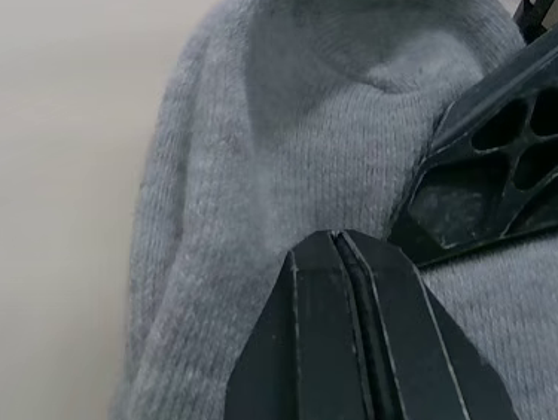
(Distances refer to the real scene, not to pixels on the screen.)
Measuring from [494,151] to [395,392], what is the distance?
2.24 inches

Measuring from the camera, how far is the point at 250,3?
111mm

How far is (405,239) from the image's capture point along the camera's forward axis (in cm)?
10.1

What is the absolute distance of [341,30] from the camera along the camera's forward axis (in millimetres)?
124

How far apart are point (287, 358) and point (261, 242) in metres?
0.030

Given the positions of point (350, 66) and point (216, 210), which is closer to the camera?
point (216, 210)

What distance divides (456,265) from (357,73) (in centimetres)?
4.8

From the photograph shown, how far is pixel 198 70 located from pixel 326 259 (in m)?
0.050

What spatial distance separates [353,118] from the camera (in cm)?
11.8

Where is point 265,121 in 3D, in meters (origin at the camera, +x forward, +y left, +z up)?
(0.110, 0.003, 0.017)

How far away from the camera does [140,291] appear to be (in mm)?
87

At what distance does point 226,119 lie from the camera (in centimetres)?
9.9

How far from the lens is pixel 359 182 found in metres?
0.111

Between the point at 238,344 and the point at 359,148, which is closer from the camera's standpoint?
the point at 238,344

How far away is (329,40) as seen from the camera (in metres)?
0.123

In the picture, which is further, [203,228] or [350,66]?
[350,66]

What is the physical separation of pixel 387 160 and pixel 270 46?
3.2cm

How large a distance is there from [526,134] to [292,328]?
6.1cm

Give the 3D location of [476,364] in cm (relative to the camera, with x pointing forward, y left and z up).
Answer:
(6.4, -2.2, -1.7)

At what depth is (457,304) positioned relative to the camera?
0.306 ft

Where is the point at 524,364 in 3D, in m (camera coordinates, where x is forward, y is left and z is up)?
(0.087, -0.036, -0.023)
